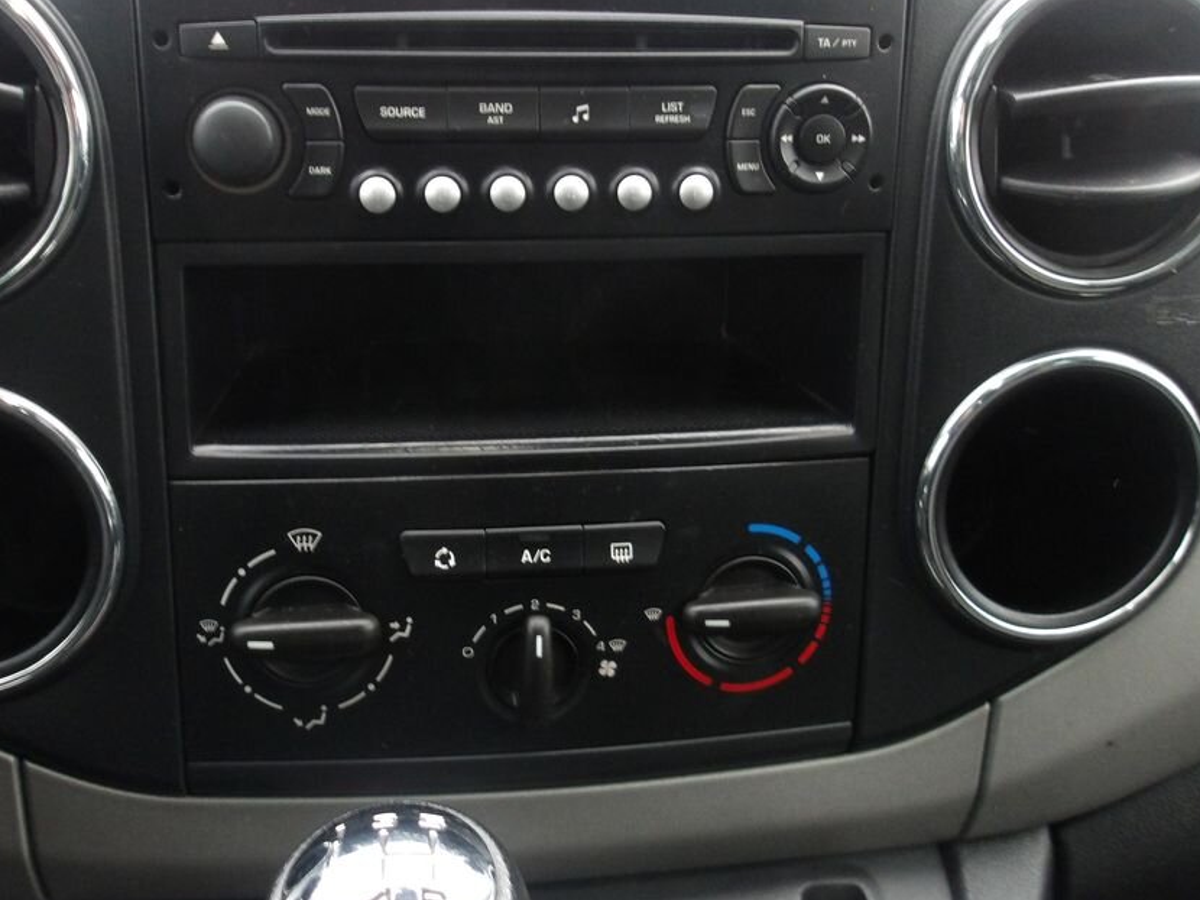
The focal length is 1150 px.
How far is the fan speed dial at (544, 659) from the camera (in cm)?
31.1
